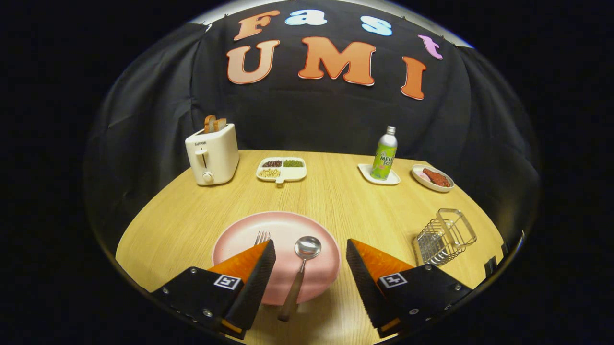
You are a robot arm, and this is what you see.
Need depth of the spoon at x=301, y=268 from the camera. Tell me briefly.

Roughly 21 cm.

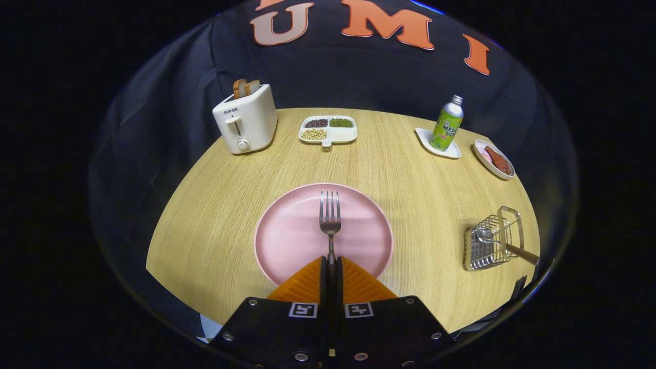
Need depth of the small tray at x=426, y=137 from the camera. Tell me briefly.

Roughly 44 cm.

